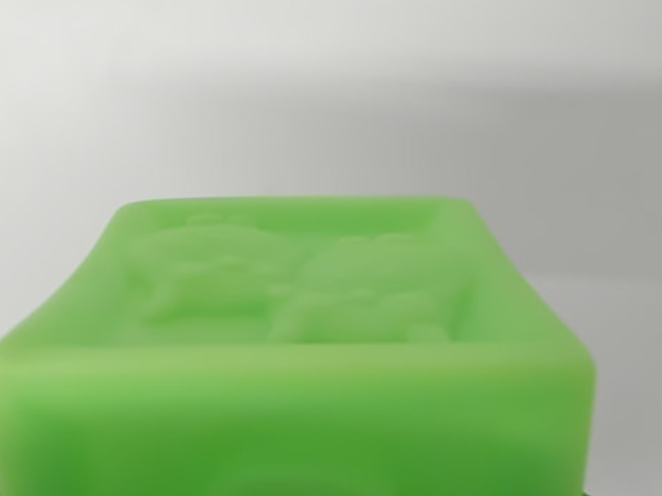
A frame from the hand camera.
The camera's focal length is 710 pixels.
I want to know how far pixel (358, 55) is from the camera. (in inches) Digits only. 8.0
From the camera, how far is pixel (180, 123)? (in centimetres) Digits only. 20.8
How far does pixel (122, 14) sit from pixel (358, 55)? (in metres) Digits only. 0.068
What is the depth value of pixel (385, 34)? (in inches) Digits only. 7.9
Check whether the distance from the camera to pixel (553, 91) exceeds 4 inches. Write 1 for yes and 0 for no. 1
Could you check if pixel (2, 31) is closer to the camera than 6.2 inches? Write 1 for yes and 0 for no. 0
